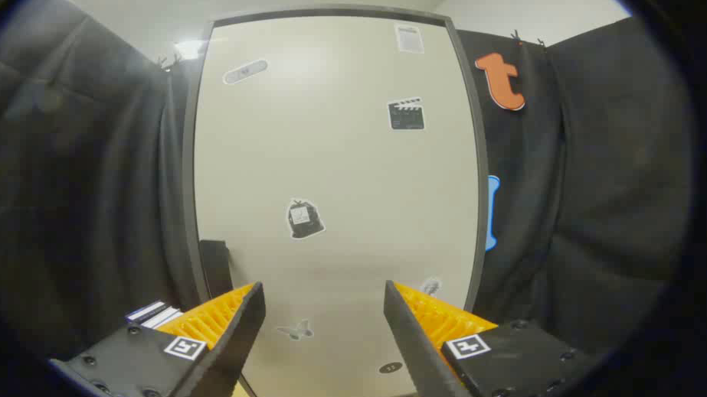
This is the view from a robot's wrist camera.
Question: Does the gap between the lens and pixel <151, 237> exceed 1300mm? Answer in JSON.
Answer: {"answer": false}

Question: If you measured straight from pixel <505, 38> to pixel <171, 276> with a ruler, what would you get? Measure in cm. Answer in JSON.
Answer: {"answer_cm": 171.4}

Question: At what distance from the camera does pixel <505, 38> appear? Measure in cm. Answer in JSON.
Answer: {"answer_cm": 62.5}

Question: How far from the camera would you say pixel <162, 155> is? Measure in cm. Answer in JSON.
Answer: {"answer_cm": 77.6}

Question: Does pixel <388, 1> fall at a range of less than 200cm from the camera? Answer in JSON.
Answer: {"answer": true}

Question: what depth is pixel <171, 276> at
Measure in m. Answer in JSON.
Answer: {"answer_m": 0.781}

